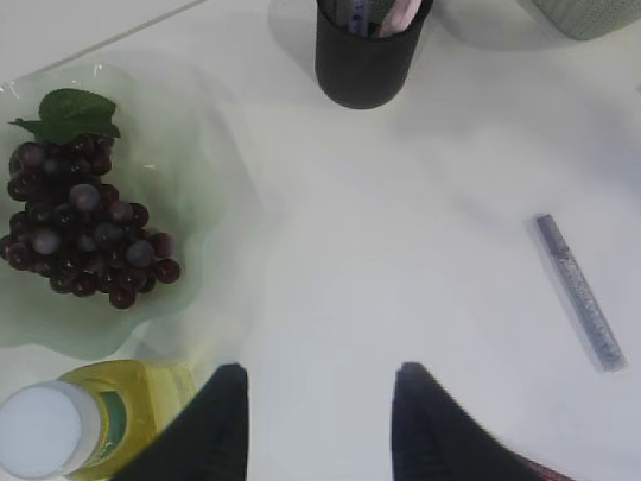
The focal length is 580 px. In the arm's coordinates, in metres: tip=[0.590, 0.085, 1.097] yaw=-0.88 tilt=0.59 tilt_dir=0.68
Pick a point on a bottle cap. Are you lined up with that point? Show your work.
Bottle cap: pixel (45, 426)
Spot straight below the gripper: (311, 387)
Error right in the picture ≈ -0.112 m
Error up in the picture ≈ -0.014 m
Picture right, in the arm's axes = (cos(yaw), sin(yaw)) = (cos(-0.88), sin(-0.88)) = (0.637, -0.771)
Picture up, in the arm's axes = (-sin(yaw), cos(yaw)) = (0.771, 0.637)
Move = error right × picture right + error up × picture up = -0.112 × (0.637, -0.771) + (-0.014) × (0.771, 0.637) = (-0.082, 0.077) m
Goal = tip + move = (0.590, 0.085) + (-0.082, 0.077) = (0.508, 0.162) m
Length of the move = √((-0.082)² + 0.077²) = 0.112 m
Lined up (within 0.02 m)? 0.112 ≥ 0.02, so no
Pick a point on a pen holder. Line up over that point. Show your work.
Pen holder: pixel (362, 70)
Spot straight below the gripper: (311, 387)
Error right in the picture ≈ 0.037 m
Error up in the picture ≈ 0.234 m
Picture right, in the arm's axes = (cos(yaw), sin(yaw)) = (cos(-0.88), sin(-0.88)) = (0.637, -0.771)
Picture up, in the arm's axes = (-sin(yaw), cos(yaw)) = (0.771, 0.637)
Move = error right × picture right + error up × picture up = 0.037 × (0.637, -0.771) + 0.234 × (0.771, 0.637) = (0.204, 0.121) m
Goal = tip + move = (0.590, 0.085) + (0.204, 0.121) = (0.794, 0.206) m
Length of the move = √(0.204² + 0.121²) = 0.237 m
Lined up to begin with (within 0.02 m)? 0.237 ≥ 0.02, so no
